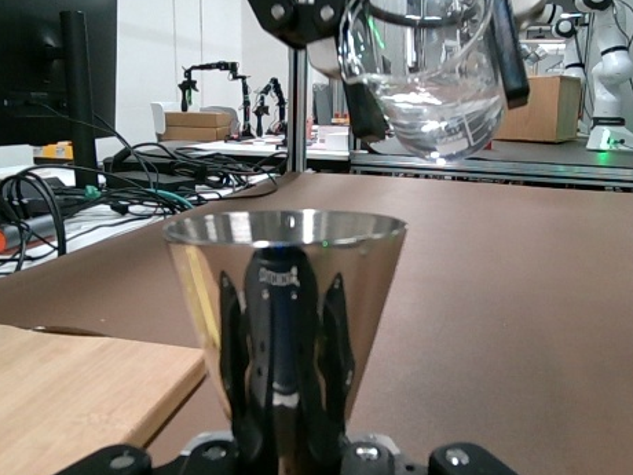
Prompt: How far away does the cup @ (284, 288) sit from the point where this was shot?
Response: 3.4 inches

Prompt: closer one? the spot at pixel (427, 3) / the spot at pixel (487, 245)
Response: the spot at pixel (427, 3)

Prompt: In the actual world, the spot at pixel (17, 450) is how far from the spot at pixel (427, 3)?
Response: 11.0 inches

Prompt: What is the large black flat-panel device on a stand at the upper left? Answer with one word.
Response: Monitor

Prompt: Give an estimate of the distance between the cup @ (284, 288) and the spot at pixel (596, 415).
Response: 12.5 inches

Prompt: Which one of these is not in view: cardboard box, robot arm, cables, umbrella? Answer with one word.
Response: Umbrella

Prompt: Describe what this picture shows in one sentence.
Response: A robot gripper holds a shiny metal cup over a brown work surface while another gripper holds a clear glass vessel of liquid, with cables, a monitor and more robot arms in the background.

